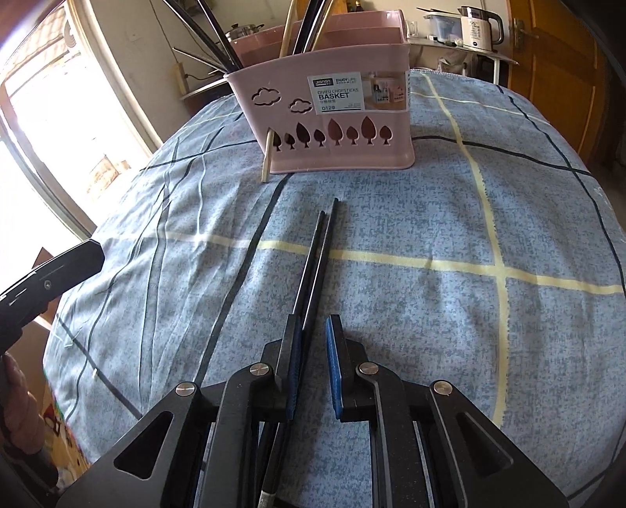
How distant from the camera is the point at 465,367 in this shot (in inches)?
3.77

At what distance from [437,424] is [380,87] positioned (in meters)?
0.19

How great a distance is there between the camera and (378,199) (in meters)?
0.17

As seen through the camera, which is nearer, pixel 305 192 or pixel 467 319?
pixel 467 319

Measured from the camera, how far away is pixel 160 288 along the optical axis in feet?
0.58

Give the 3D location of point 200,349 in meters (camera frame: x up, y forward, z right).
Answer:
(-0.057, 0.139, -0.073)

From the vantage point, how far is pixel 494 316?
0.340ft

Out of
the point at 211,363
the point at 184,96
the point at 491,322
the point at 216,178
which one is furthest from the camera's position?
the point at 184,96

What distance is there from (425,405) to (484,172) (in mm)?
196

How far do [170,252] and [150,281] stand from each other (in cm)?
3.3

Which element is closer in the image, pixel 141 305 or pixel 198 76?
pixel 141 305

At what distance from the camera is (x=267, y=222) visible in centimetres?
18.5

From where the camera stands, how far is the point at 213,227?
19.6 centimetres

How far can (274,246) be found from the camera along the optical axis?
0.17 metres

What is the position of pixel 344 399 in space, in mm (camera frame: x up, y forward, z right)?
(-45, 69, 11)

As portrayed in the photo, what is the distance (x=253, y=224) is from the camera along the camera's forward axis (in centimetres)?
18.8

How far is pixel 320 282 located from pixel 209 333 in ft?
0.26

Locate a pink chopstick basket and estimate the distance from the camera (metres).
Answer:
[333, 117], 0.166 metres
